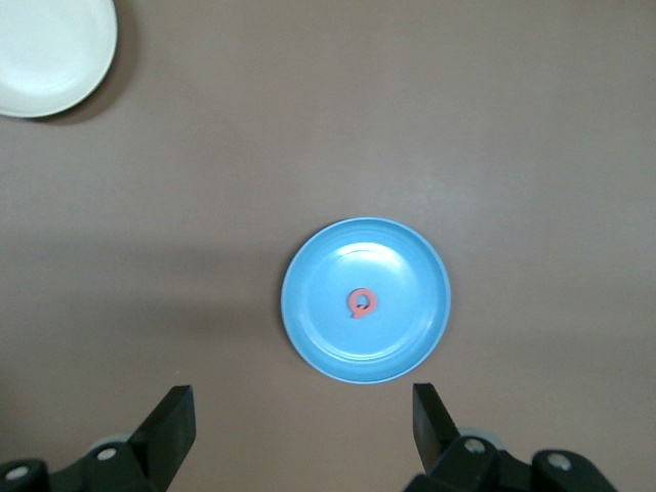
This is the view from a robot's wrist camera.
60 cm forward along the gripper axis — would that still leave it short of the blue plate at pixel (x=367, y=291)?
No
In the photo, does the blue plate appear to the left of the hand?
No
